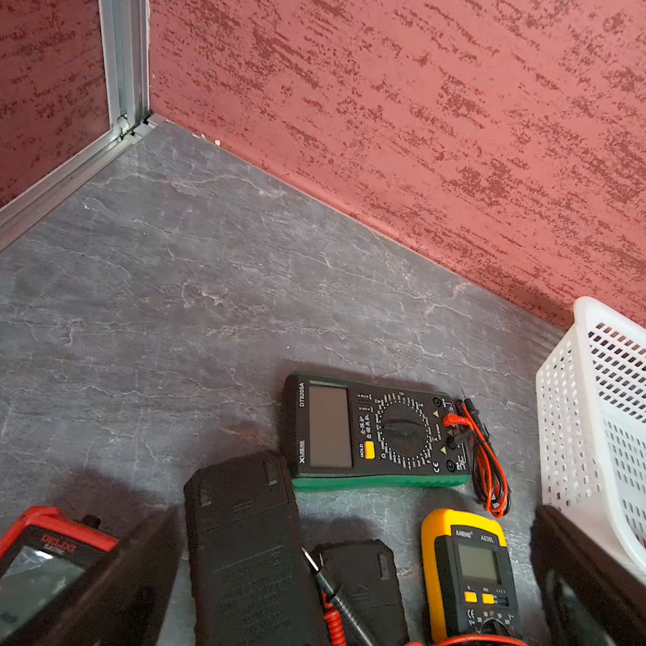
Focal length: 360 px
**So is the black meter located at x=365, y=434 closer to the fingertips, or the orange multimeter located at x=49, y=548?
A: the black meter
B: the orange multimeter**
B

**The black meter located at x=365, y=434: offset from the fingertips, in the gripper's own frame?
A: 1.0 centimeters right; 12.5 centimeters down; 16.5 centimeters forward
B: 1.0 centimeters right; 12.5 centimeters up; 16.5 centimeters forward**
A

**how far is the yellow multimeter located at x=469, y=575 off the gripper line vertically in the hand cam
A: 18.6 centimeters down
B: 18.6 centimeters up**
A

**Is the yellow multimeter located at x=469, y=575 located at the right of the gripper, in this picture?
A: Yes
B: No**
A

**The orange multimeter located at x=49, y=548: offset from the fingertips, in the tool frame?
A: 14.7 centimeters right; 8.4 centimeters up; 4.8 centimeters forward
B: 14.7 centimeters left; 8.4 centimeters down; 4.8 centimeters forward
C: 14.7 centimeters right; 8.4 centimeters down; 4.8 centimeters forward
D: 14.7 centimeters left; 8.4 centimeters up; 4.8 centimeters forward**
B

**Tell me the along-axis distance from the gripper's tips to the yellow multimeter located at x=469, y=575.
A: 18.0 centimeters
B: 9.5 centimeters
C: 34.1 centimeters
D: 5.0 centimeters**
B

